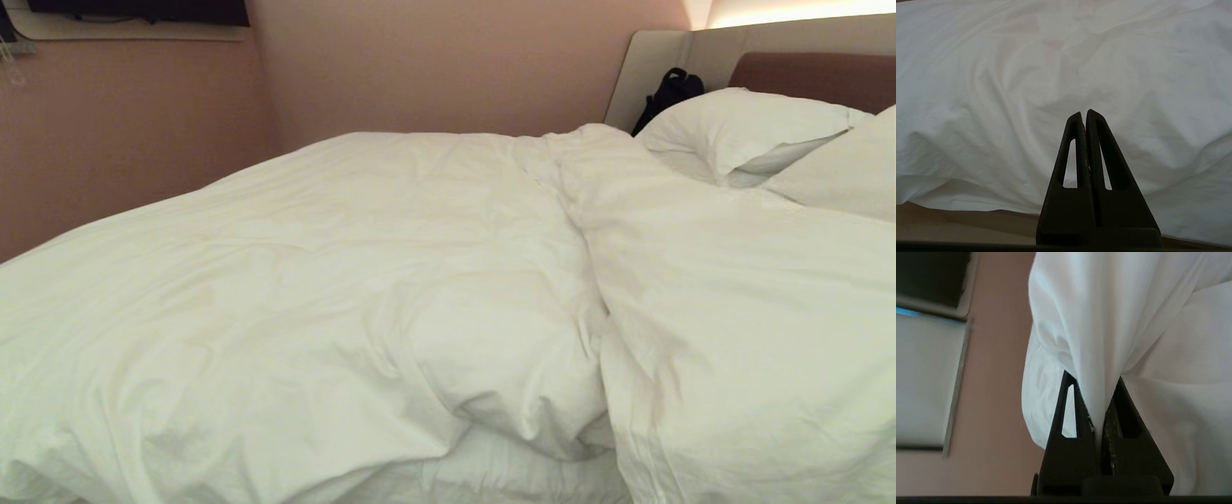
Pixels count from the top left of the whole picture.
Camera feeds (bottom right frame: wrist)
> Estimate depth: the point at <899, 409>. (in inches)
About 58.8 inches
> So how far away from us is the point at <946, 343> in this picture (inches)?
About 64.6 inches
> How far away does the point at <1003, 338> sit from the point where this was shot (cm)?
About 179.7 centimetres
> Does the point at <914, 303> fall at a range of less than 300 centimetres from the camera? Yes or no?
Yes
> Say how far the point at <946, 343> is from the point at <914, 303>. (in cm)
About 34.2 centimetres
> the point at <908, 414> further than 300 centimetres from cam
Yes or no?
No
